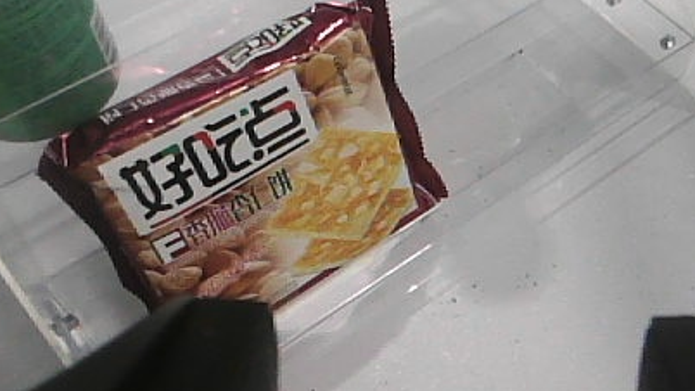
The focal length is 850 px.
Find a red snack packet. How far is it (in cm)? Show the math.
Pixel: (249, 173)
Endpoints: (107, 250), (402, 97)
Apparent size = sqrt((402 - 107)^2 + (250 - 97)^2) = 332 px
Actual size ≈ 13.6 cm
Distance from the camera = focal length * actual size / apparent size = 850 * 13.6 / 332 = 34.8 cm
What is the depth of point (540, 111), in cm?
48.2
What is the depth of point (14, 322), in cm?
40.3
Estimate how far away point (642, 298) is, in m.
0.414
